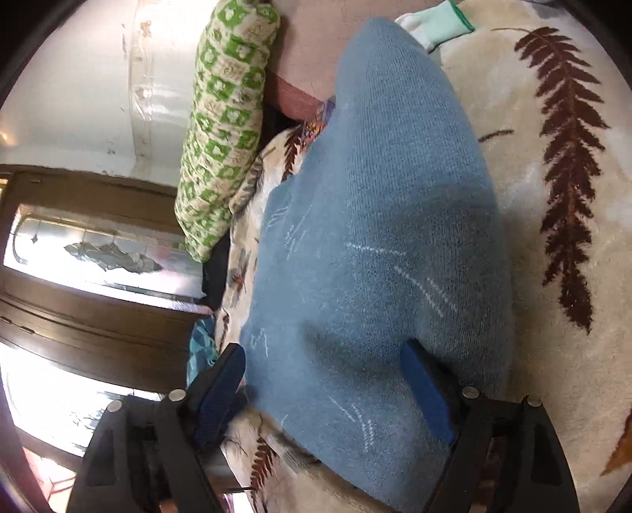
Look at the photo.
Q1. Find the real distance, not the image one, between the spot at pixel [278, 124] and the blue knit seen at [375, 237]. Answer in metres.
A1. ~0.398 metres

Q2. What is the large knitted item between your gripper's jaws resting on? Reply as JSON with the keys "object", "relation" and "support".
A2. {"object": "blue knitted item", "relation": "on", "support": "cream cloth with brown leaf pattern"}

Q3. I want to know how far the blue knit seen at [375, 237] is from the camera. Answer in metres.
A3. ~0.137 metres

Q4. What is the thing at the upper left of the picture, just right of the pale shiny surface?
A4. It is a puffy, cushion-like fabric item with a green and cream pattern.

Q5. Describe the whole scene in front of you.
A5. The two dark jaws of my gripper are at a blue knitted item with short white stitch-like marks, lying on a cream cloth with a brown fern-leaf pattern. Behind it are a green-and-cream patterned cushion-like item and a brown wooden panel with shiny glass-like sections. The view is tilted sideways, and bright light shows at the left.

